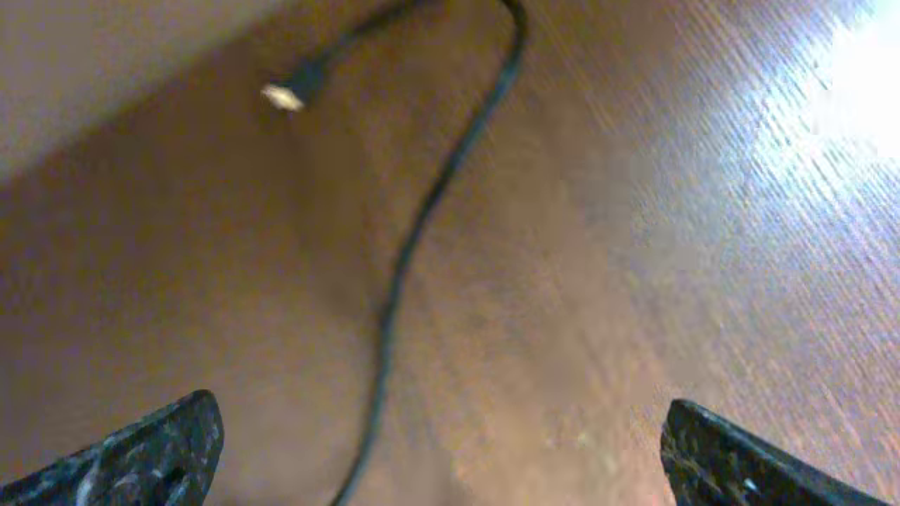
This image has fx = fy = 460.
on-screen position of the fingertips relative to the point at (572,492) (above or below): above
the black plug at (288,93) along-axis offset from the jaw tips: 17.7cm
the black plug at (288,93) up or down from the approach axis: up
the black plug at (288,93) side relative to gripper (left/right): left
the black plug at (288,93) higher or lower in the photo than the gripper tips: higher
